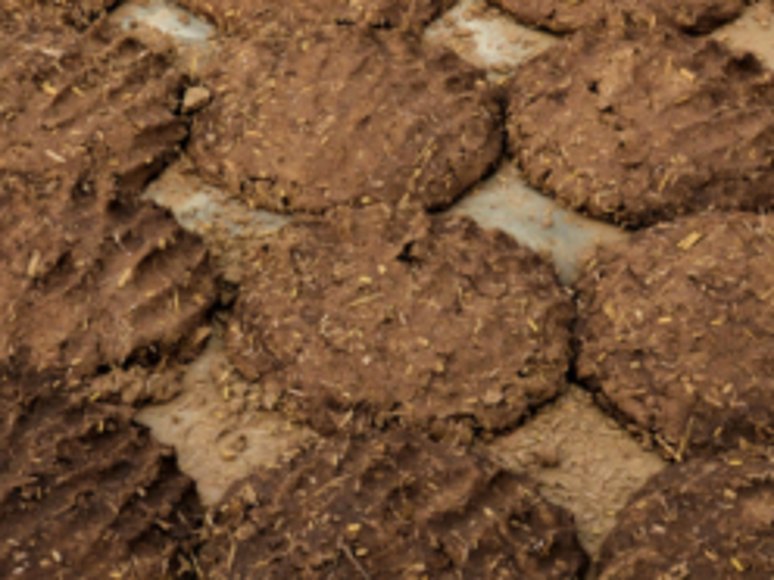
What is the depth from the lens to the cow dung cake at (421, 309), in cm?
199.5
